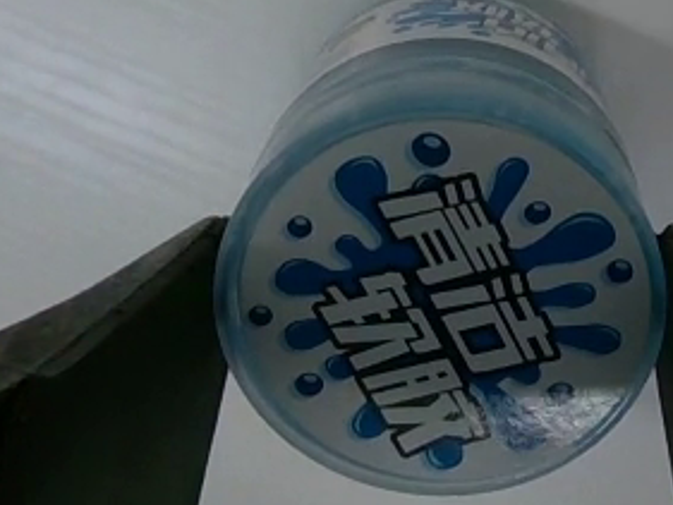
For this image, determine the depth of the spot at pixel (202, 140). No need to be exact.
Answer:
The depth is 0.22 m.
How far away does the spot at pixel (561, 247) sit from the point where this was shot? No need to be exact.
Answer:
0.12 m or so.
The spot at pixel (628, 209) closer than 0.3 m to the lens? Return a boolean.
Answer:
True
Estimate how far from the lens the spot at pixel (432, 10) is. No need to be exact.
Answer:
0.17 m.
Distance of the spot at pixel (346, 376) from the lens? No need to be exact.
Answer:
Maybe 0.14 m.
